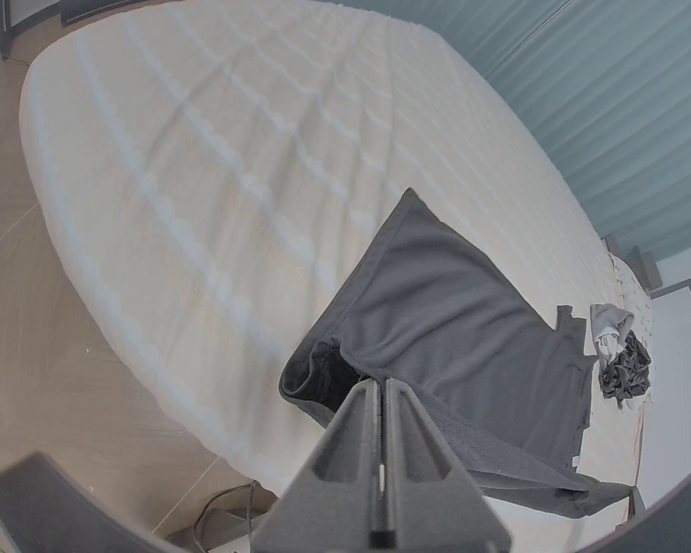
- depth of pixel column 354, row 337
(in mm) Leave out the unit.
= 211
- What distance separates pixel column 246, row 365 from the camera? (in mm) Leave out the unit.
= 175
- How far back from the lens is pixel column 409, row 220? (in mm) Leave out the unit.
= 284
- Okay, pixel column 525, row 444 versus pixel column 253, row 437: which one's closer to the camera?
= pixel column 253, row 437
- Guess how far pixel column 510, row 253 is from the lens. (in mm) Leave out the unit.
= 378
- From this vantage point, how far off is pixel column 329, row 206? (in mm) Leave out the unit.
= 248
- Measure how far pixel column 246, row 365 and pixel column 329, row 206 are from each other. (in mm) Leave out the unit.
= 164
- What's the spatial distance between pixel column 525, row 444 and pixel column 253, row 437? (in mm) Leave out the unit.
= 349
